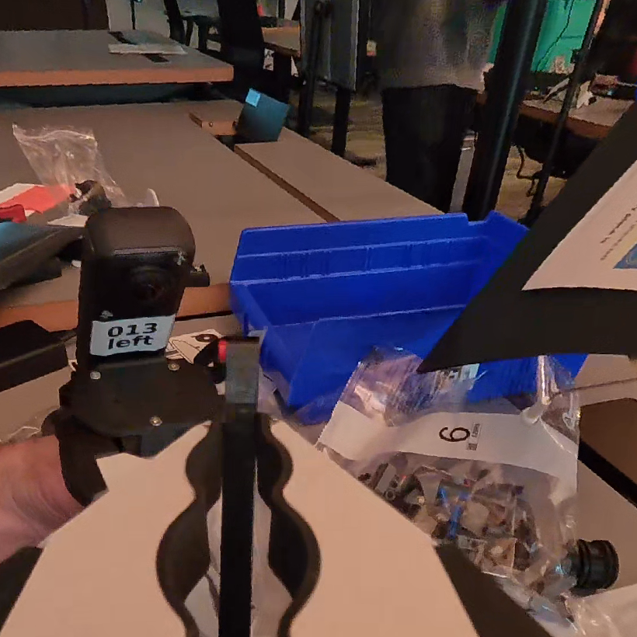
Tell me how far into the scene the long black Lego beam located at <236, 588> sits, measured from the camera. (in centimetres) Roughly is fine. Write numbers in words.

Fourteen centimetres.

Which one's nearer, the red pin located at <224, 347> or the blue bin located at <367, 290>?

The red pin.

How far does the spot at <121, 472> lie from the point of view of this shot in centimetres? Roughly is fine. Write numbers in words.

Twenty-six centimetres.

